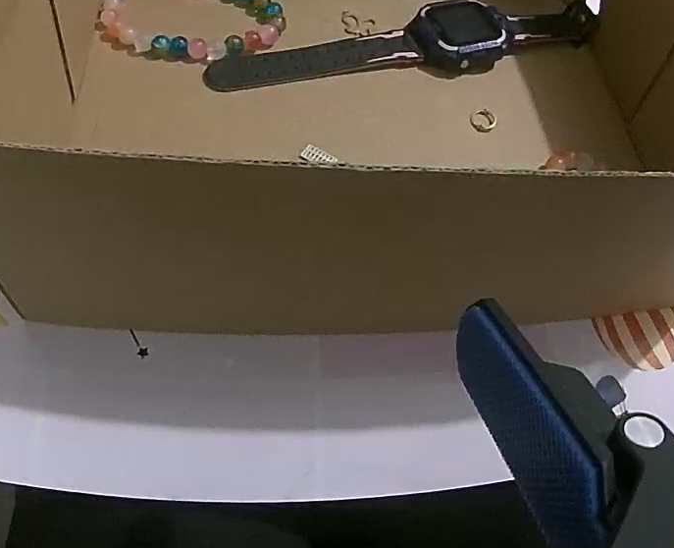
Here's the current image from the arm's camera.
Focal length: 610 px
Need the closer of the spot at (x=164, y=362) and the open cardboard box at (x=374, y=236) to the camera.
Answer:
The open cardboard box at (x=374, y=236).
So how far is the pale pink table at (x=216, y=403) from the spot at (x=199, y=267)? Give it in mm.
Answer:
Around 65 millimeters.
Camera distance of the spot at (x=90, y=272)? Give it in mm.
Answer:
Around 165 millimeters.
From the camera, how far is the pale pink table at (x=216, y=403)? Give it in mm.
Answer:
Around 210 millimeters.
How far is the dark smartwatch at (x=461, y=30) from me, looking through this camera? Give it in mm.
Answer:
Around 294 millimeters.
